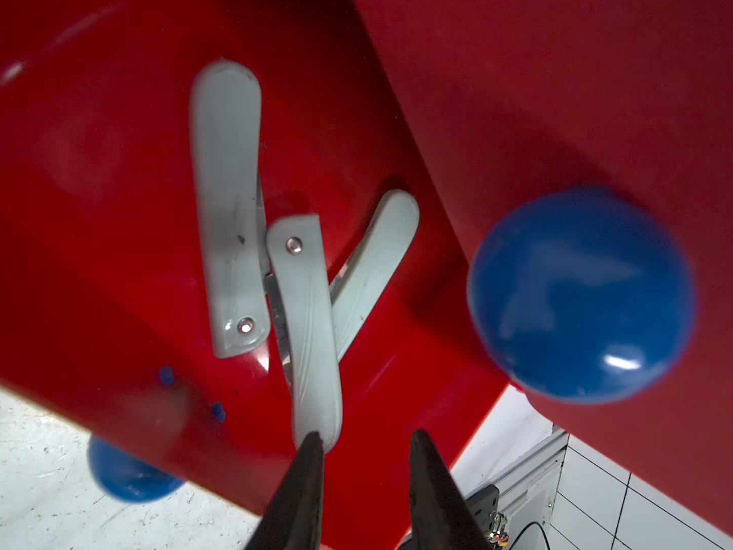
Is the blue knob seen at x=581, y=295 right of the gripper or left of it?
The answer is right.
